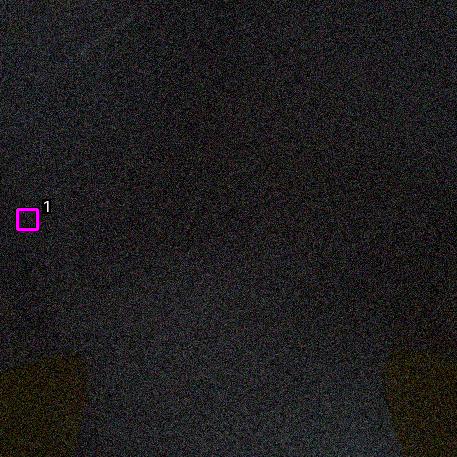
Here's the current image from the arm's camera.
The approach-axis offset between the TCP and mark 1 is 5.8 cm.
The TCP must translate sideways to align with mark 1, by 7.6 cm left.
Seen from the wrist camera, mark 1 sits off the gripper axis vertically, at 1.5 cm up.
